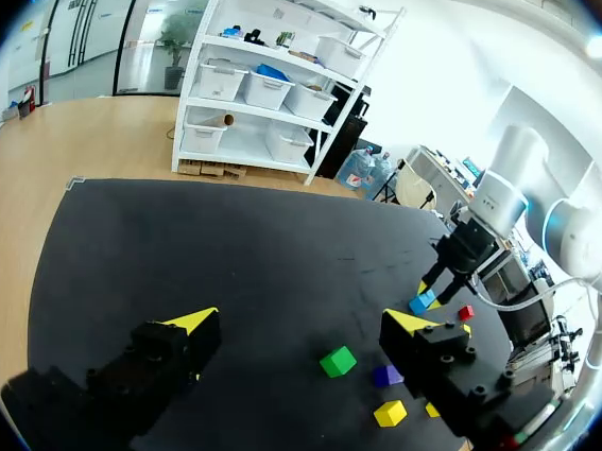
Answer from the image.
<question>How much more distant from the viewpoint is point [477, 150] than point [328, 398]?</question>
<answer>That's about 2.43 metres.</answer>
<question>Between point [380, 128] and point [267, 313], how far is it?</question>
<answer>roughly 2.72 metres</answer>
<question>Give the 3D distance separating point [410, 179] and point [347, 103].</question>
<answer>Just about 0.75 metres.</answer>
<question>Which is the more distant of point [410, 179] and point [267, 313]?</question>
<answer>Point [410, 179], it's more distant.</answer>
